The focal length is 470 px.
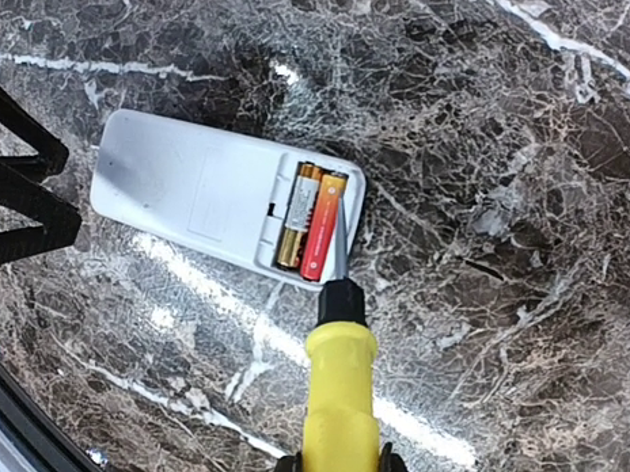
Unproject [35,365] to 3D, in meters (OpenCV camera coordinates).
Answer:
(-0.185, 0.084, 0.261)

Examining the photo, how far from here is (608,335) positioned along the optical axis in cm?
16.5

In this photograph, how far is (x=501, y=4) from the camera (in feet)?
0.561

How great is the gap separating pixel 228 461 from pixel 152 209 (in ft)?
0.438

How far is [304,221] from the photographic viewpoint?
187mm

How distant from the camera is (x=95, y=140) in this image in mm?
235

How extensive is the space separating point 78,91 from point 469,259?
22.9cm

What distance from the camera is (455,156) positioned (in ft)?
0.595

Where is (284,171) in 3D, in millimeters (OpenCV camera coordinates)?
(-12, -26, 186)

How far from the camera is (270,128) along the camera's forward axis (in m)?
0.204

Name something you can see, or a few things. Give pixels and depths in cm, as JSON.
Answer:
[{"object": "yellow-handled screwdriver", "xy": [338, 415], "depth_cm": 9.4}]

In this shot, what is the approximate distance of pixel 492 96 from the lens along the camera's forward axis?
175 millimetres

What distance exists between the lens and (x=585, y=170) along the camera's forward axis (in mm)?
165

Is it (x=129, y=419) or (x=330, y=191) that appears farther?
(x=129, y=419)

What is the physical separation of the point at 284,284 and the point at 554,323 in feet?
0.387

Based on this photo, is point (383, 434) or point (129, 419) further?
point (129, 419)

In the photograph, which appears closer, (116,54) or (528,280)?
(528,280)

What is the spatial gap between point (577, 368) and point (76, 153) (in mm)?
277
